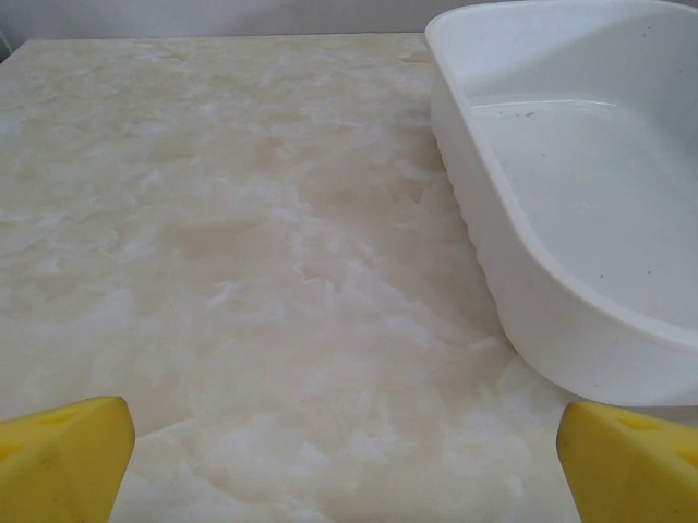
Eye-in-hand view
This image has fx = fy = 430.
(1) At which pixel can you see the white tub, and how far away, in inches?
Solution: 522,272, 5.4in
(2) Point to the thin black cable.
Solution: I don't see a thin black cable.
